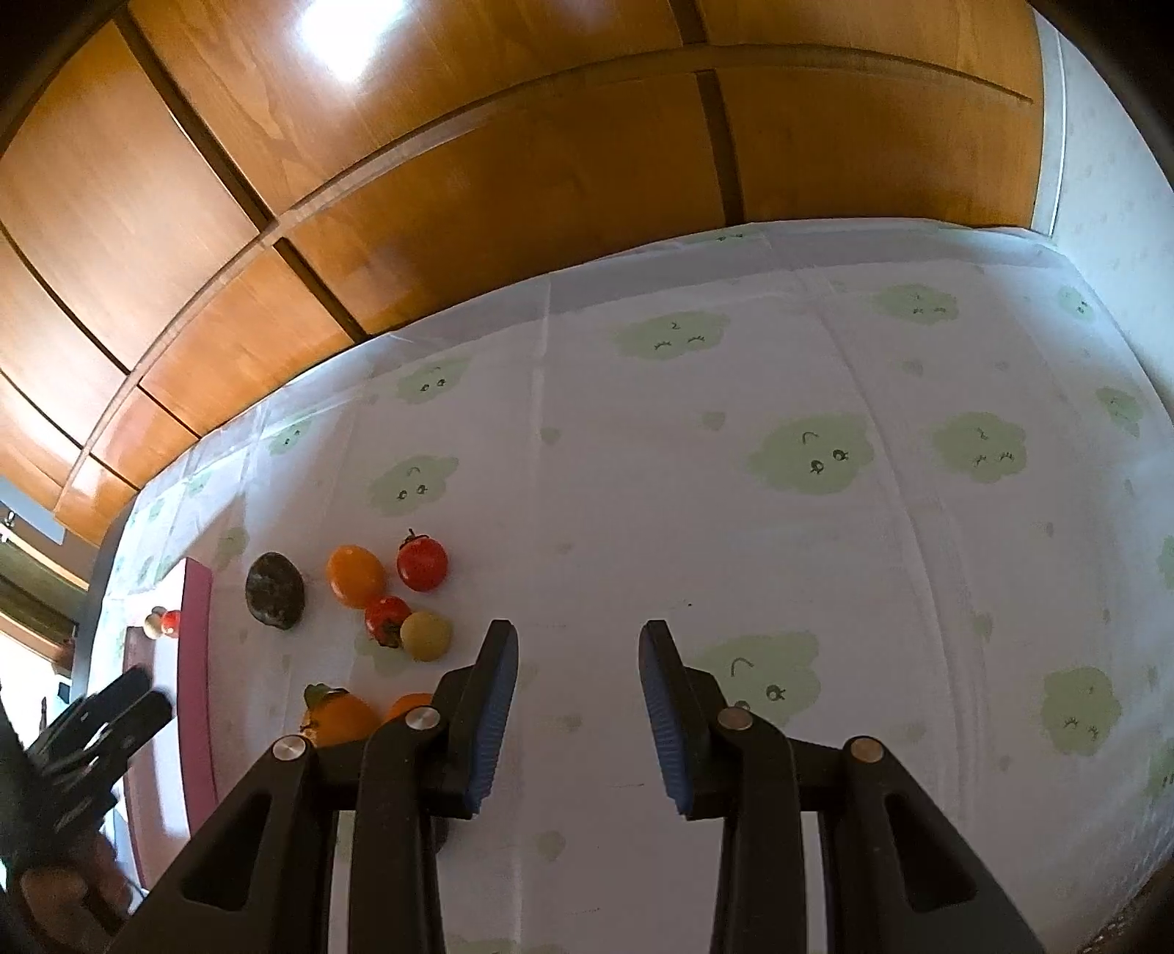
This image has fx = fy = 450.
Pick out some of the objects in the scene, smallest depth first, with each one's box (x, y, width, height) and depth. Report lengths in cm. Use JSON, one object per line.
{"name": "small orange fruit", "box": [299, 684, 82, 64], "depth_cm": 18.0}
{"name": "yellow round fruit", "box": [400, 611, 53, 51], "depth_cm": 20.6}
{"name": "red tomato", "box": [365, 596, 47, 52], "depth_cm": 21.3}
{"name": "red tomato", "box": [396, 530, 52, 62], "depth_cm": 22.5}
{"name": "small orange fruit", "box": [326, 545, 61, 65], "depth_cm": 22.7}

